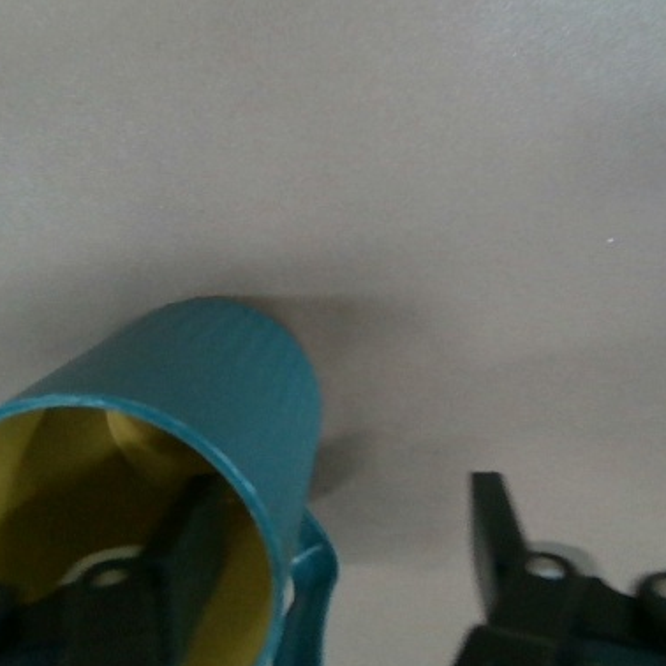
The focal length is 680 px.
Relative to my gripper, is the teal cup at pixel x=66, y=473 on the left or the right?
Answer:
For the teal cup at pixel x=66, y=473, it's left.
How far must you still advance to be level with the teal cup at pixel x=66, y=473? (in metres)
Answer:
Around 0.030 m forward.
